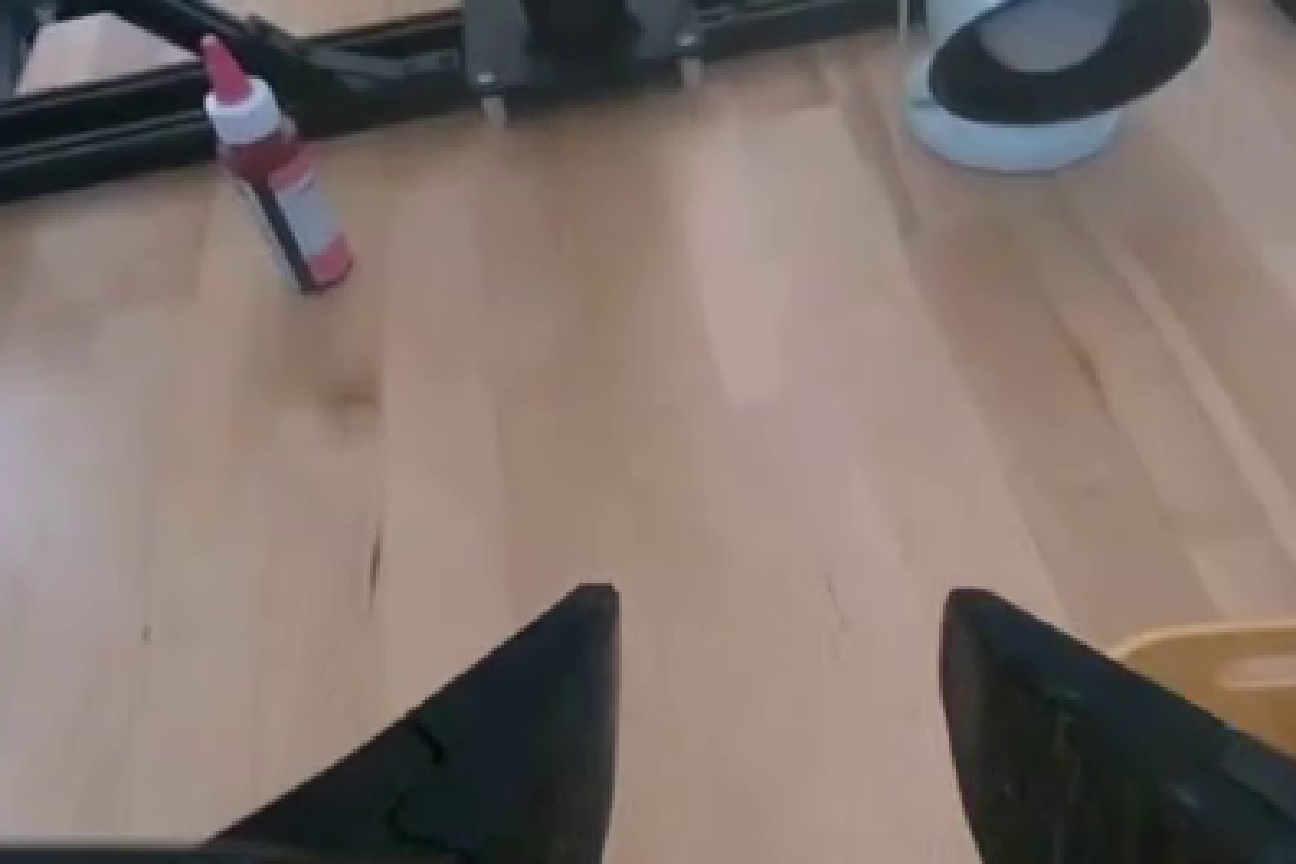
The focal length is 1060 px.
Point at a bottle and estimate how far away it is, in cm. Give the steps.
Location: (263, 145)
Edges: (203, 41), (337, 285)
Size in the image = √((337 - 203)² + (285 - 41)²) = 278 px
Actual size ≈ 11.7 cm
Distance = focal length × actual size / size in the image = 1060 × 11.7 / 278 = 44.6 cm
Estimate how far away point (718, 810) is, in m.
0.332
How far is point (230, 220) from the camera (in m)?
0.545
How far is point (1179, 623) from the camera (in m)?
0.352
